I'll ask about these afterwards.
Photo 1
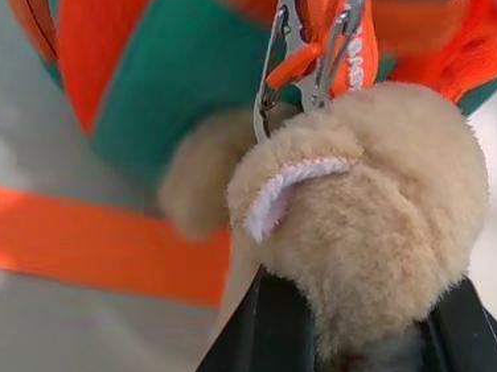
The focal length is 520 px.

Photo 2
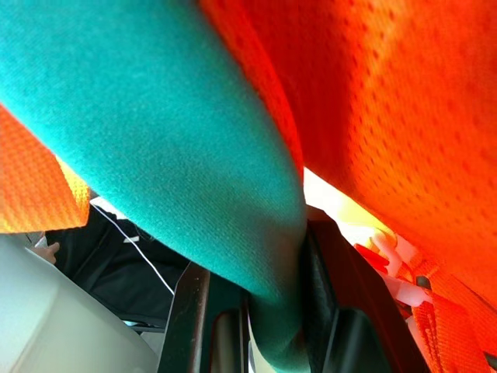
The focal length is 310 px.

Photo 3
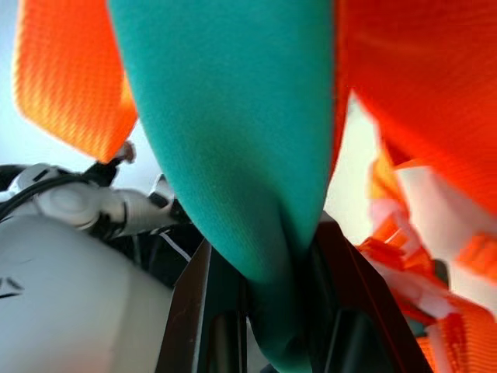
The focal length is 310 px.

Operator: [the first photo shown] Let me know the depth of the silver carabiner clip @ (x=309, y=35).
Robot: 3.4 in.
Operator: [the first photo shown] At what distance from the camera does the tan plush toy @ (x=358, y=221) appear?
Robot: 2.5 in.
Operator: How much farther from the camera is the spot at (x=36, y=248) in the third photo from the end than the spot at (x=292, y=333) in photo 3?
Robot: 3.7 in.
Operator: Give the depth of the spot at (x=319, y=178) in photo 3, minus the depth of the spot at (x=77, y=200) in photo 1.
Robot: -4.9 in.
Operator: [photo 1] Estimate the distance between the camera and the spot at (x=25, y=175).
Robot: 7.3 in.
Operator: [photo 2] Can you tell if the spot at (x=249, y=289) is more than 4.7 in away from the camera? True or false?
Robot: False.
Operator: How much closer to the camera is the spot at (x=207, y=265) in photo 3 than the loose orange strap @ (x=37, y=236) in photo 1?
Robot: 4.2 in.
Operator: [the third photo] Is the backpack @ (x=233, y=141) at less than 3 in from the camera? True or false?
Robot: True.
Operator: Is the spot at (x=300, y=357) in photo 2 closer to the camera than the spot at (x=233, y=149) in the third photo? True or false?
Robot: False.
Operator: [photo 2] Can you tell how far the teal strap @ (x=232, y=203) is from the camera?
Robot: 2.2 in.
